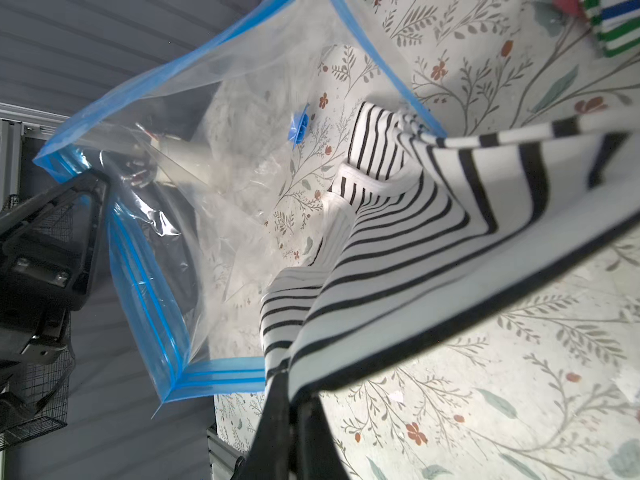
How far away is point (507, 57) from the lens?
204mm

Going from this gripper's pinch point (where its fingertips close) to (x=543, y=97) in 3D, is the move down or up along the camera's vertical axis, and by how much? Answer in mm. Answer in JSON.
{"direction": "up", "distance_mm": 138}

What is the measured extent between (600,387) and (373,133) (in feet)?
0.774

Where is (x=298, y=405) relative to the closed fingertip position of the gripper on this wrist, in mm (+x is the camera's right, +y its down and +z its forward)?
(1, -6, -20)

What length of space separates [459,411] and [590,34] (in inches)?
10.14

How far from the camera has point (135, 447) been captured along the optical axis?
545 mm

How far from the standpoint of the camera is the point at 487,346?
218 mm

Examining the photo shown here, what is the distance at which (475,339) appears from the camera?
22.4cm

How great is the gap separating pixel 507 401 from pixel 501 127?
18.7cm

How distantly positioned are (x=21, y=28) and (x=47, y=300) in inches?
21.46

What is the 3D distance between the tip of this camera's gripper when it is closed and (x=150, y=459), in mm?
706

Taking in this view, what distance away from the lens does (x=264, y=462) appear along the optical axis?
58 mm

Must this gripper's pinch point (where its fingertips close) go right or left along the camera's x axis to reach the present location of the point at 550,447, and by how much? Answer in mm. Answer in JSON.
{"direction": "right", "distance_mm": 158}

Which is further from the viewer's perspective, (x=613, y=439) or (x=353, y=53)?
(x=353, y=53)

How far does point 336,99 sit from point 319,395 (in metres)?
0.314

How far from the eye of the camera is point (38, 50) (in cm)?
43.6

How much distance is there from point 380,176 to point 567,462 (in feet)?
0.764

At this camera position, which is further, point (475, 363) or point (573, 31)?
point (475, 363)

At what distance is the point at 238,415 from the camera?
52.3cm

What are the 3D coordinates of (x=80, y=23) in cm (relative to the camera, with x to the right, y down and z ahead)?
(-40.8, -34.5, 41.8)

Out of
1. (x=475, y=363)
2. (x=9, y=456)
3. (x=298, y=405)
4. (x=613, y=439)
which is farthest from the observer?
(x=9, y=456)

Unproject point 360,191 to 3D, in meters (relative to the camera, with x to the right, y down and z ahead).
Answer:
(0.042, -0.049, 0.291)

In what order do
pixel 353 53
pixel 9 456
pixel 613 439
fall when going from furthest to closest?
1. pixel 9 456
2. pixel 353 53
3. pixel 613 439

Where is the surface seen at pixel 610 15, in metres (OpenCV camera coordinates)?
(0.164, -0.119, 0.166)

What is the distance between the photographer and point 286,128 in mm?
375

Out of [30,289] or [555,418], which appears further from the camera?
[555,418]

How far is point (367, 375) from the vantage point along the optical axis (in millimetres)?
93
